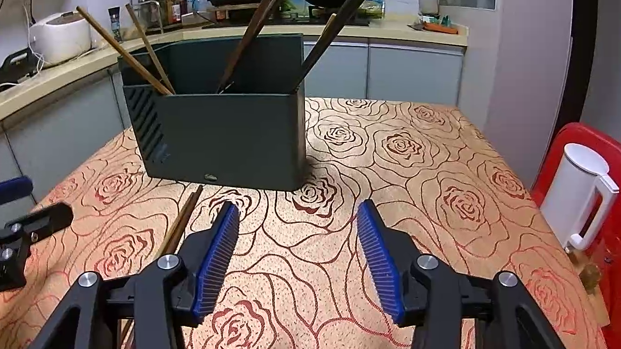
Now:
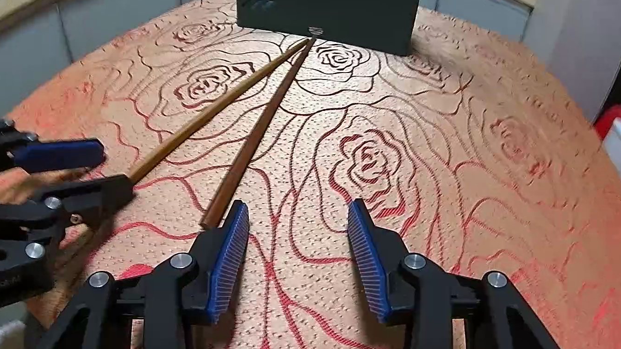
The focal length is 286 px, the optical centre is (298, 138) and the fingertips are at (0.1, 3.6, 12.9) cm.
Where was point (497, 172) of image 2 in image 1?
[368, 323]
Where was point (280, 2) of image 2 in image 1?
[174, 155]
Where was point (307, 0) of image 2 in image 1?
[195, 152]
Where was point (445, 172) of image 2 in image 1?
[306, 335]
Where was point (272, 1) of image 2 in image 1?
[169, 154]
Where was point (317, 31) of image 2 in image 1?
[211, 177]
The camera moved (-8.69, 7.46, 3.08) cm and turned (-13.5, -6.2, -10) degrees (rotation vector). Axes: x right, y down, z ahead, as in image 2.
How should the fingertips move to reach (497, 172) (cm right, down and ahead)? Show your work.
Match in image 1: (368, 323)
Lens distortion: too large to triangulate
Depth ≈ 16.0 cm
Right of the camera ≈ 13.6 cm
Down from the camera ≈ 2.3 cm
Offset = (right, down, depth) − fingertips = (13.6, 2.3, 16.0) − (0.1, 3.6, 12.9) = (13.5, -1.3, 3.1) cm
Between the fingers? no
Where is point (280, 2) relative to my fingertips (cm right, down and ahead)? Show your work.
Match in image 1: (174, 155)
Lens distortion: too large to triangulate
Depth ≈ 29.4 cm
Right of the camera ≈ -2.0 cm
Down from the camera ≈ -15.3 cm
Offset = (right, down, depth) − fingertips = (-2.0, -15.3, 29.4) − (0.1, 3.6, 12.9) = (-2.1, -18.9, 16.5) cm
Between the fingers? no
